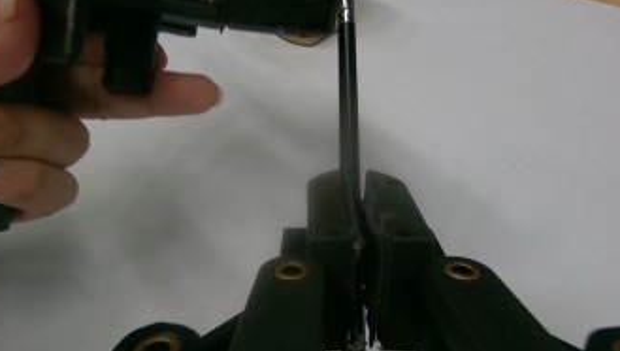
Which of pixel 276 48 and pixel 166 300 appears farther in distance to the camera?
pixel 276 48

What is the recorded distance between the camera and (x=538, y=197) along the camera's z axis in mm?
219

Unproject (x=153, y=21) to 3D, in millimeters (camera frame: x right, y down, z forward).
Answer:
(-62, -61, 165)

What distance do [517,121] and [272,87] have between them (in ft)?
0.56

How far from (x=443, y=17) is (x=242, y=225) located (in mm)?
247

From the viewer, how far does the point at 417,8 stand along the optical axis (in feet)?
1.18

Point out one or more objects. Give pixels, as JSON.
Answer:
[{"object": "thin black rod", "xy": [347, 104]}]

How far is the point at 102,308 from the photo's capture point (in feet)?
0.69

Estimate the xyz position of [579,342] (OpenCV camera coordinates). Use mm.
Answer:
(114, 71, 169)

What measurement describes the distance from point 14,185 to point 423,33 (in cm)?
29.9

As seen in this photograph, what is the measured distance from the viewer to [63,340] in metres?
0.20

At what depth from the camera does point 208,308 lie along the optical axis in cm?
20.3

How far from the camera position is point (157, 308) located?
206 mm

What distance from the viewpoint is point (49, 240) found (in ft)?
0.81

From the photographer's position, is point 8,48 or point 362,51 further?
point 362,51

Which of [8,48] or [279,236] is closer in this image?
[8,48]

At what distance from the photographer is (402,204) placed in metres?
0.09

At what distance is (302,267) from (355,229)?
1.5 cm
